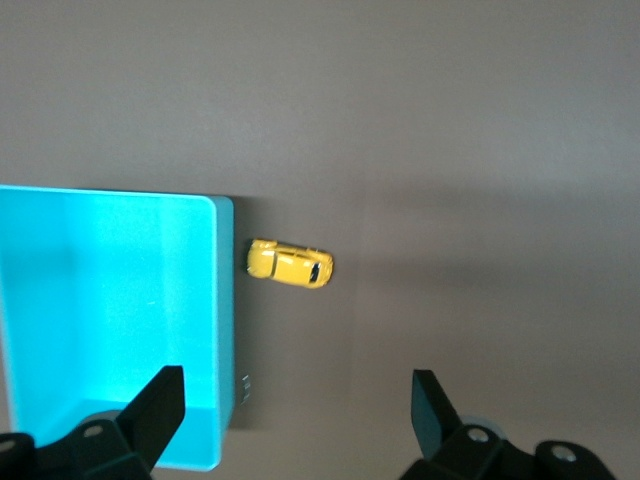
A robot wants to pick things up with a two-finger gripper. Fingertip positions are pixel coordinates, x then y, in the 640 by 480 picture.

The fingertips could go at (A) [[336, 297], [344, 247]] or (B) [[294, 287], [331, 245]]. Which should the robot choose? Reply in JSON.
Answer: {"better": "B", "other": "misses"}

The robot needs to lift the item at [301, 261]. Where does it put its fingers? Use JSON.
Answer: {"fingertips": [[289, 292], [300, 230]]}

